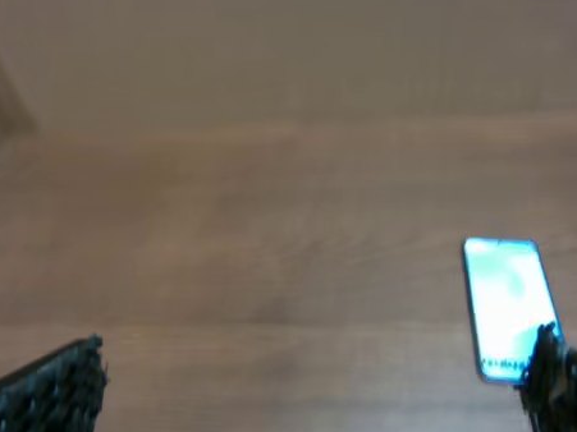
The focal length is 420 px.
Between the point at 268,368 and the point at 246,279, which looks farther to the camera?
the point at 246,279

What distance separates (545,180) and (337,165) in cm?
26.7

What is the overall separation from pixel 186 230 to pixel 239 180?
0.351ft

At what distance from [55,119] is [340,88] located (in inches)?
18.63

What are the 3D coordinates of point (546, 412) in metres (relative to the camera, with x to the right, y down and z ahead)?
(0.054, 0.041, 0.083)

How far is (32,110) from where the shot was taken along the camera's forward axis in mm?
693

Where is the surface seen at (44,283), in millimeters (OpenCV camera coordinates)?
(-278, 76, 481)

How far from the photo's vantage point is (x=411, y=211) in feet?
1.637

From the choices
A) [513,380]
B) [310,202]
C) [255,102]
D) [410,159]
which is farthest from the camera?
[255,102]

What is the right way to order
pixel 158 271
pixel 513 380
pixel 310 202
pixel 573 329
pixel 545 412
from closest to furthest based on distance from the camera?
pixel 545 412 → pixel 513 380 → pixel 573 329 → pixel 158 271 → pixel 310 202

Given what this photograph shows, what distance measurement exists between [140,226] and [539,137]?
559 mm

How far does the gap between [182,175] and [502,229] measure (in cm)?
42.3

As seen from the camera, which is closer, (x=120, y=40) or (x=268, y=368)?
(x=268, y=368)

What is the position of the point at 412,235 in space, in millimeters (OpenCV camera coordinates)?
(142, 23, 472)

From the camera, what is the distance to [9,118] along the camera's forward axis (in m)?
0.707

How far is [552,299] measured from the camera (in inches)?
15.46

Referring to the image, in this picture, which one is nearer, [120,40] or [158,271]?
[158,271]

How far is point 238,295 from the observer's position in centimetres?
43.9

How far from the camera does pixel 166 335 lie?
16.31 inches

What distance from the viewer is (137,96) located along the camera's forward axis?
66.2 cm

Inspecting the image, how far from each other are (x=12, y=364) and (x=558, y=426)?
1.554 feet

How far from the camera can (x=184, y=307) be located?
1.429 ft

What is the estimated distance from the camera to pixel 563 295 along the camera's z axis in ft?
1.297
